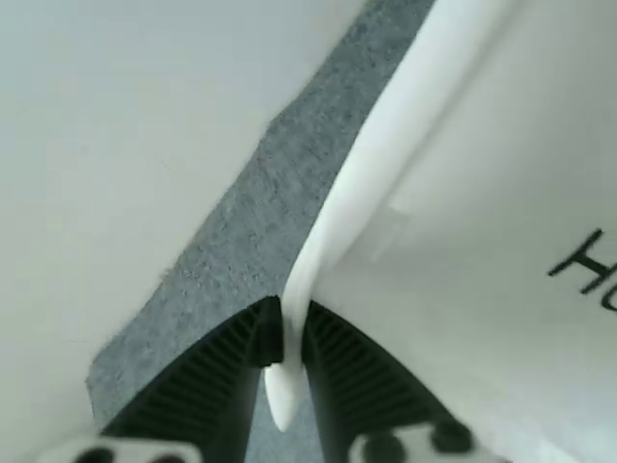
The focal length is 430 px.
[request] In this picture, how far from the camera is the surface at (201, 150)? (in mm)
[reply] 350
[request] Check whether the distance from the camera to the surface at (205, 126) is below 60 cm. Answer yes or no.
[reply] Yes
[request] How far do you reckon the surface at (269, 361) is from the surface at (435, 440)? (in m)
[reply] 0.057
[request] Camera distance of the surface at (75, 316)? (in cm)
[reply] 43.2
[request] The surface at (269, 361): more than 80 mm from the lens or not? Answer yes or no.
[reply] Yes
